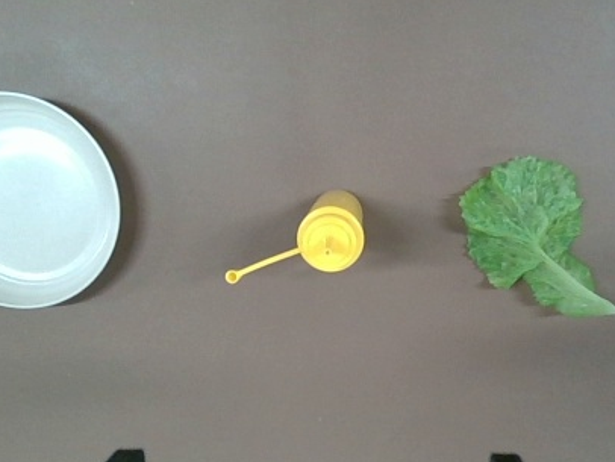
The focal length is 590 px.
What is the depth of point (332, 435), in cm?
60.1
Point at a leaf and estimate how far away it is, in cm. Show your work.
Location: (520, 212)
Edge pixels: (506, 164), (550, 305)
Size in the image = sqrt((550 - 506)**2 + (305 - 164)**2) = 148 px
True size ~ 13.7 cm
Distance from the camera = focal length * true size / size in the image = 590 * 13.7 / 148 = 54.6 cm
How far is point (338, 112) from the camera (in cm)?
53.9
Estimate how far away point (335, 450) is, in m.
0.60
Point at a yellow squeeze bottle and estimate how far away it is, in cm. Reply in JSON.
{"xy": [329, 232], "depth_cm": 40.6}
